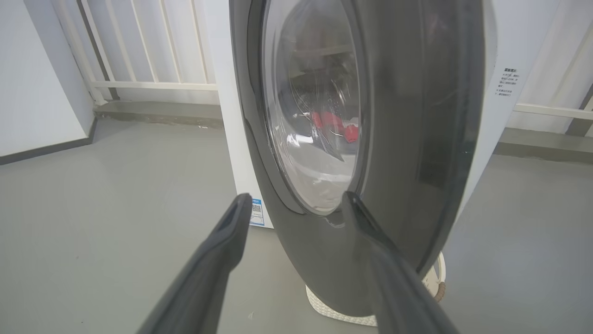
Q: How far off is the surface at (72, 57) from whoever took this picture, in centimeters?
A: 133.5 centimeters
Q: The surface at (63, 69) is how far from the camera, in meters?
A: 1.213 meters
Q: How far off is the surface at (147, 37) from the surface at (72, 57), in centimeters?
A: 55.6 centimeters
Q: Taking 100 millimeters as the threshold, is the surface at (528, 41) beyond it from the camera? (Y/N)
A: Y
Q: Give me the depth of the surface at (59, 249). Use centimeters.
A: 67.5 centimeters
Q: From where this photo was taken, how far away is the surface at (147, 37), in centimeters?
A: 125.4 centimeters
